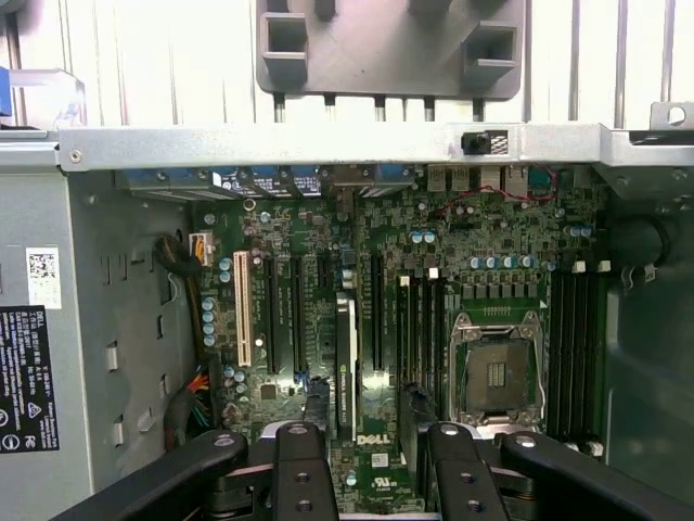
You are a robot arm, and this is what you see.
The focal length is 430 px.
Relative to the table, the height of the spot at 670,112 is 0.16 meters.
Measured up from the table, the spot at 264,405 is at 0.02 meters.
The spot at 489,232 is 0.02 meters above the table.
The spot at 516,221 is 0.02 meters above the table.
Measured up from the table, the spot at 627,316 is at 0.04 meters.
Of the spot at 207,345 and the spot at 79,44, the spot at 79,44 is lower.
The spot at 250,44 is 0.00 meters above the table.
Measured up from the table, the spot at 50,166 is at 0.17 meters.
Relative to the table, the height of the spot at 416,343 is 0.02 meters.
